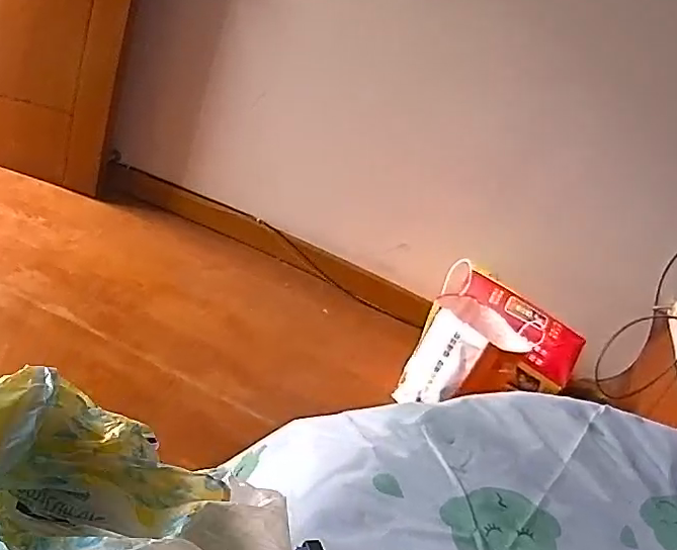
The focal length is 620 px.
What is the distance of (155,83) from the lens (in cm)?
169.7

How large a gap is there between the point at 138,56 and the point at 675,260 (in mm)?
1553

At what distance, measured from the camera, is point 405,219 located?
1.679 meters

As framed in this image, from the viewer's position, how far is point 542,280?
162.8 cm

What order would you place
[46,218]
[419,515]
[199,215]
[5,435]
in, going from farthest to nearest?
[199,215]
[46,218]
[419,515]
[5,435]

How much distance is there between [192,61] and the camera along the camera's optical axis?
1648 millimetres

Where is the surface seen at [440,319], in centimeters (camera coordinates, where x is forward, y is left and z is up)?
(132.8, -21.9, -9.0)

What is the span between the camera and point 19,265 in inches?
52.80

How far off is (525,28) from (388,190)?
0.575 m

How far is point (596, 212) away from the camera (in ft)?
5.003

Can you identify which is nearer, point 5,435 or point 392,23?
point 5,435

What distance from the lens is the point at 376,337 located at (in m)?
1.617

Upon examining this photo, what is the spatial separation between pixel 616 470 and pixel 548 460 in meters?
0.059

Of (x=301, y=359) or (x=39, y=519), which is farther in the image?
(x=301, y=359)

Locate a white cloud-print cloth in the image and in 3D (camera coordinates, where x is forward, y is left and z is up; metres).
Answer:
(451,514), at (0.238, -0.049, -0.093)

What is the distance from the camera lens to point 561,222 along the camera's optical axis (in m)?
1.562

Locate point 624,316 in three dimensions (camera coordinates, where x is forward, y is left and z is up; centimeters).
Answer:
(158.8, -79.1, -7.5)

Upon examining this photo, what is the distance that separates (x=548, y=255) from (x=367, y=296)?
0.517 m
